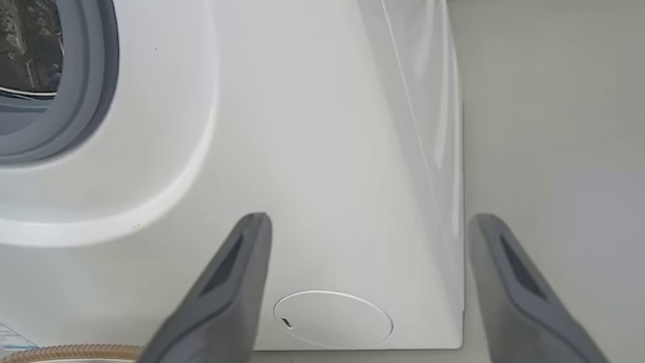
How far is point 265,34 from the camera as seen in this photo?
229 mm

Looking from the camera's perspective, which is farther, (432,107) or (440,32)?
(440,32)

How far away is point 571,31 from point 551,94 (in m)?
0.14

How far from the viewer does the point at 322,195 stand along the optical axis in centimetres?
30.5

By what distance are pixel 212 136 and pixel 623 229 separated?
400 millimetres

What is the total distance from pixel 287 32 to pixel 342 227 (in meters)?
0.14

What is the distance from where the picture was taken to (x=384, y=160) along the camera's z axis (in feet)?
0.89

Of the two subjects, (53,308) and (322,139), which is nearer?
(322,139)

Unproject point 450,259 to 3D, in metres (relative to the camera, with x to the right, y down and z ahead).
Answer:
(0.097, 0.058, 0.375)

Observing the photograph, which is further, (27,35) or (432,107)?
(27,35)

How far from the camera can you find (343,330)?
1.448 feet

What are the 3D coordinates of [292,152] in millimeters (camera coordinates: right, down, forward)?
(-16, -17, 282)

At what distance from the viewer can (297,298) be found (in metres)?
0.41

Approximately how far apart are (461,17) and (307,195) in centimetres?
60.3

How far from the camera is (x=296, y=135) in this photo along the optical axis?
0.27 metres

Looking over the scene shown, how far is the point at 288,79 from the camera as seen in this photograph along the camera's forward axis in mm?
244

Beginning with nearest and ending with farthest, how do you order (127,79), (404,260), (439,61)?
1. (127,79)
2. (404,260)
3. (439,61)

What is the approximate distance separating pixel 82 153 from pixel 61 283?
0.555 ft

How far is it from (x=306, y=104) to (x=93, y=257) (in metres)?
0.26

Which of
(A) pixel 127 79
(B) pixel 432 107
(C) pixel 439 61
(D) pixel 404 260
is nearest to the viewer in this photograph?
(A) pixel 127 79

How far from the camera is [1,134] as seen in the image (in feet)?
1.18

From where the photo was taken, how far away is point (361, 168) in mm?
281

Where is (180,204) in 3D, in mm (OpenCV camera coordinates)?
(-92, 14, 337)
